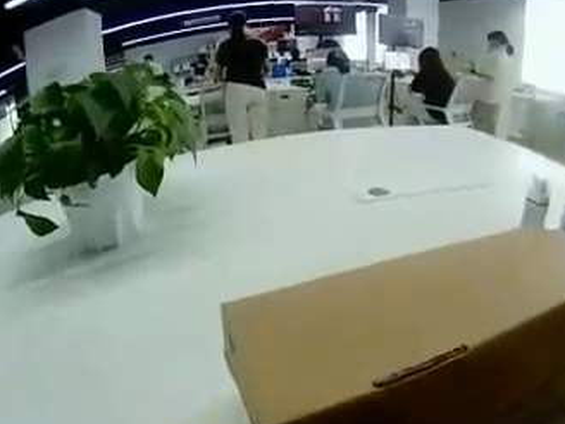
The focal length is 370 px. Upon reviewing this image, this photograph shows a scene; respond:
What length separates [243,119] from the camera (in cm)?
285.5

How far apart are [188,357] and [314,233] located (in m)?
0.269

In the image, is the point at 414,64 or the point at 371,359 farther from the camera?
the point at 414,64

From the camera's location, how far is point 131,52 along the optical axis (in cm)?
592.7

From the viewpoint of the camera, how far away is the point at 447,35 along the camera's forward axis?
540.3cm

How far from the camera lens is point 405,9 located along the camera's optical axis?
507.9 centimetres

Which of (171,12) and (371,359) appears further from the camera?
(171,12)

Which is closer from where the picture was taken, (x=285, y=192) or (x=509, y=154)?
(x=285, y=192)

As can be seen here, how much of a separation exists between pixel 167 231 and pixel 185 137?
0.164 m

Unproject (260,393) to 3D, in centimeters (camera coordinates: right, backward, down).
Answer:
(-0.9, -11.8, 6.4)

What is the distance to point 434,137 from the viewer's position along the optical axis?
1.080 m

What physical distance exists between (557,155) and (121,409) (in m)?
4.895

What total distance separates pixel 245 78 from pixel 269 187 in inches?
87.57

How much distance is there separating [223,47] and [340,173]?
2254 millimetres

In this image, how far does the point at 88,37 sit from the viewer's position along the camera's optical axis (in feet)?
14.585

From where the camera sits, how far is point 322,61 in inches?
120.01

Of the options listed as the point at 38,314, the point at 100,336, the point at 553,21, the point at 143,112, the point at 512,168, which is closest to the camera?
the point at 100,336

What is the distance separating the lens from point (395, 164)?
0.810 metres

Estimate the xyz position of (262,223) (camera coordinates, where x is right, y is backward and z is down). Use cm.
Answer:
(-3.2, -58.2, 1.8)

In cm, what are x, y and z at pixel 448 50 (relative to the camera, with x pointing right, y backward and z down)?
(268.3, -543.9, -295.9)

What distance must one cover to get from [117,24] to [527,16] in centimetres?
654.7

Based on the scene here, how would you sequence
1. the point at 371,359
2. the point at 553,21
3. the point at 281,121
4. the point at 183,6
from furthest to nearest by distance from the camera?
1. the point at 183,6
2. the point at 553,21
3. the point at 281,121
4. the point at 371,359

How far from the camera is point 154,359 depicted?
1.078 ft
